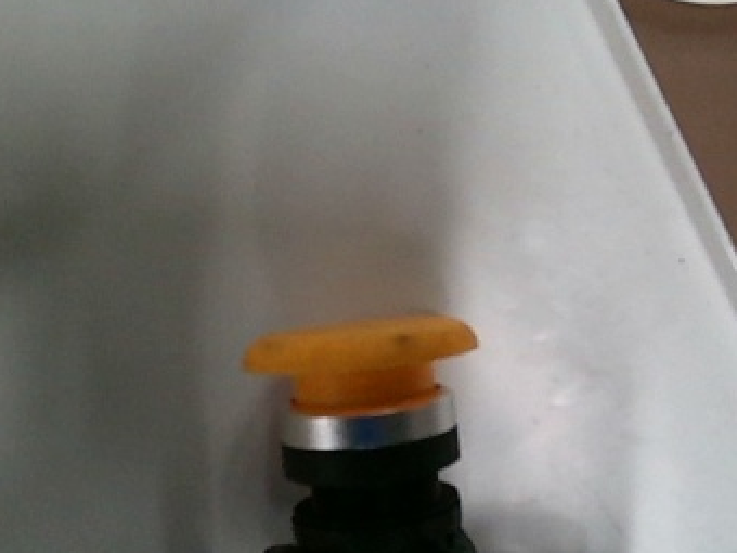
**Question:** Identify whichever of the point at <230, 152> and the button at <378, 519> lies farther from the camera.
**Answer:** the point at <230, 152>

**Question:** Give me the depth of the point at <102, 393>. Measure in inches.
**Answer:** about 6.3 in

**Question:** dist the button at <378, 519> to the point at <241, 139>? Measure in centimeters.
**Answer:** about 7.6 cm

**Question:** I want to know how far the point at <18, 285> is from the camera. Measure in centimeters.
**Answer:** about 16.2 cm

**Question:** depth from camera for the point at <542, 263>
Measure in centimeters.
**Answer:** about 16.0 cm

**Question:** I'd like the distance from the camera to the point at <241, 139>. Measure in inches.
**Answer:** about 6.4 in

